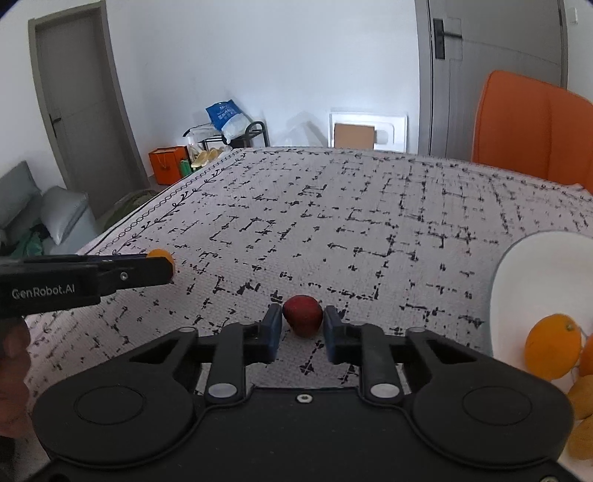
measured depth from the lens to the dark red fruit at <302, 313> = 138 mm
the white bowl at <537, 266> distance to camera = 139 mm
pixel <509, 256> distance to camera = 137 mm
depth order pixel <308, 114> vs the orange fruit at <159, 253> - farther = pixel <308, 114>
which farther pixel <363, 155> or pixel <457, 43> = pixel <457, 43>
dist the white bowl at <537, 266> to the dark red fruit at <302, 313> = 162 mm
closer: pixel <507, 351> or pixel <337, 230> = pixel <507, 351>
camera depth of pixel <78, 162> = 1658 mm
